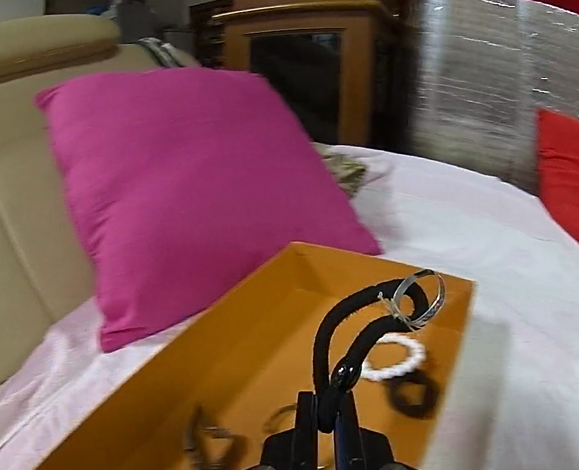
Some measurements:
Who is nearer to the camera, the magenta cushion near [198, 194] or the orange box near [223, 363]? Use a full sentence. Of the magenta cushion near [198, 194] and the orange box near [223, 363], the lower depth value goes to the orange box.
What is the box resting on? It is resting on a surface covered with a white cloth.
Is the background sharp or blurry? Blurry
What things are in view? An orange box holding bracelet-like rings, a black looped gripper with a silvery ring, a magenta cushion, a red cushion-like item and a beige seat back.
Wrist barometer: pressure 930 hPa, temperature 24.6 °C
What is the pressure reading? 930 hPa
